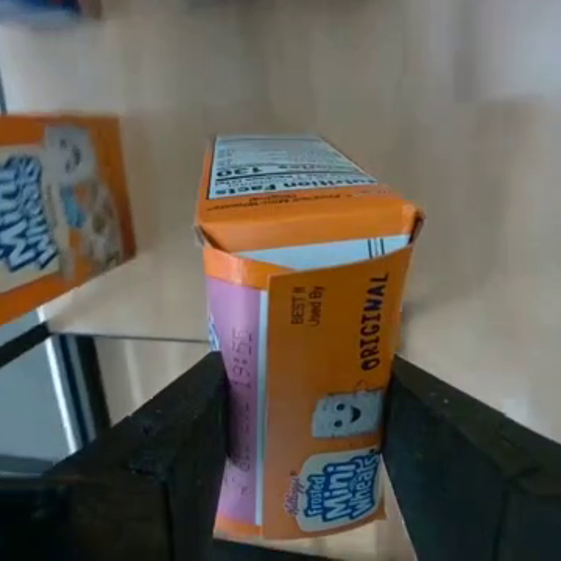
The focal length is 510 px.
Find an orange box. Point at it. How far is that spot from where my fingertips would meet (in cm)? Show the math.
Where the fingertips would meet: pixel (303, 373), depth ≈ 11.0 cm
Orange box: pixel (303, 334), depth ≈ 8.4 cm
Ahead = object depth - fingertip depth = 8.4 - 11.0 = -2.6 cm
Right of the fingertips ≈ -0.3 cm
Down from the fingertips ≈ -1.1 cm
Total distance = √(ahead² + right² + down²) = √((-2.6)² + (-0.3)² + (-1.1)²) = 2.8 cm
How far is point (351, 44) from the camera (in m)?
0.211
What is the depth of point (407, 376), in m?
0.091
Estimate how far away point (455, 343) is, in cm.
28.0
